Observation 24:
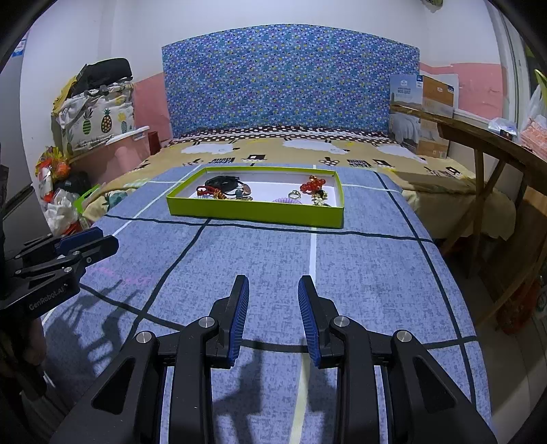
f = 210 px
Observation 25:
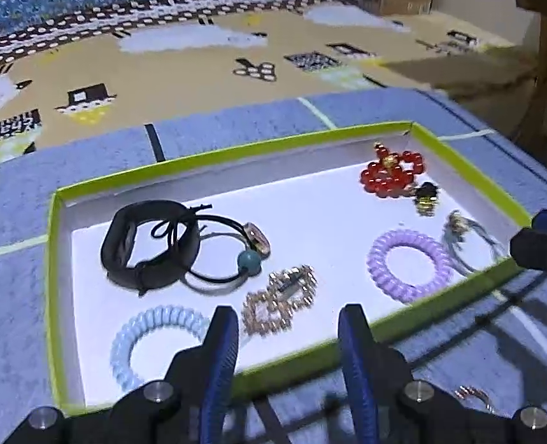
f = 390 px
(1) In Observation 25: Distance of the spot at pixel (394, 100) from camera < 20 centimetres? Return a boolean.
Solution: False
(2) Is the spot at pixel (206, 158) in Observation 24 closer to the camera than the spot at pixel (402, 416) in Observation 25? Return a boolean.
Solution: False
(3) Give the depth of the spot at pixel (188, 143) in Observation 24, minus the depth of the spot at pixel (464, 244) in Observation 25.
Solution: 94.2 centimetres.
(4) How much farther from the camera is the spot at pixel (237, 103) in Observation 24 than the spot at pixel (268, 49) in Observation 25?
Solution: 54.1 centimetres.
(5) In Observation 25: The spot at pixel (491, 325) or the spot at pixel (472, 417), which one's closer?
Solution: The spot at pixel (472, 417).
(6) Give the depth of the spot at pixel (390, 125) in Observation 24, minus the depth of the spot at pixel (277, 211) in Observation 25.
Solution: 97.7 centimetres.
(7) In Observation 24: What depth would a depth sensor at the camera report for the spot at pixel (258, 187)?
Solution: Approximately 40.1 centimetres.
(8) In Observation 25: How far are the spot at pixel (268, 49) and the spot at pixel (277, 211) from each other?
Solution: Approximately 60.6 centimetres.
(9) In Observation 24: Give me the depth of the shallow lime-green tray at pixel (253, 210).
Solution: Approximately 29.2 centimetres.
